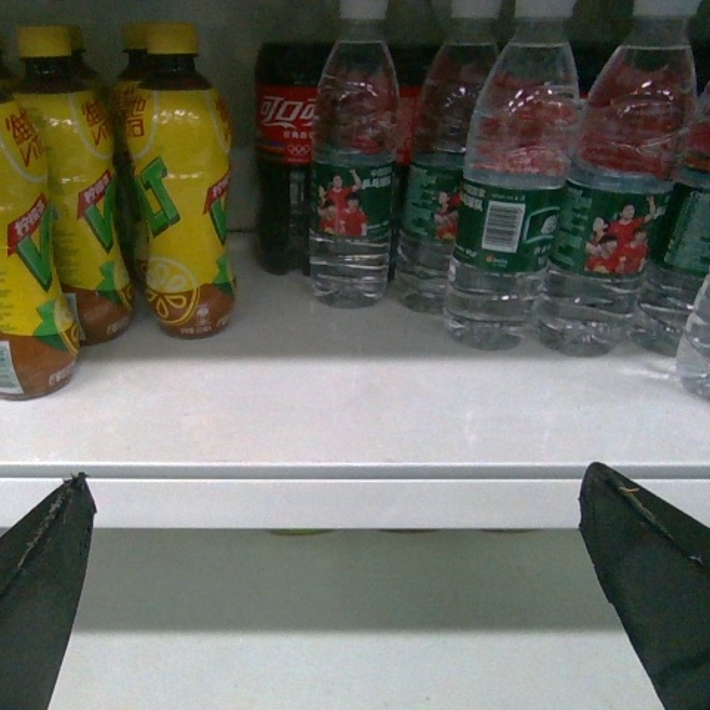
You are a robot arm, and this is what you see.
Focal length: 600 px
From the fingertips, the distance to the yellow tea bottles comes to 11.0 inches.
